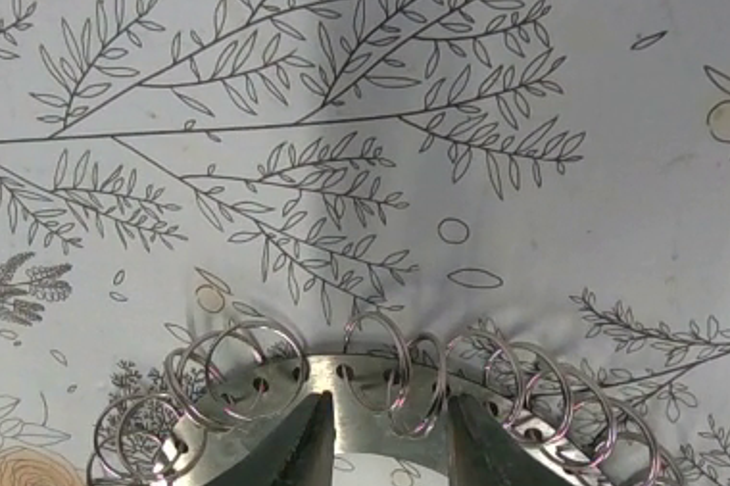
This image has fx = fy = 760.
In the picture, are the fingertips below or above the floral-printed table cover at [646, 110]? Below.
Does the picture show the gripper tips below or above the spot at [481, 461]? Above.
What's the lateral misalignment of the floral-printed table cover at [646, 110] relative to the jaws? 46 millimetres right.
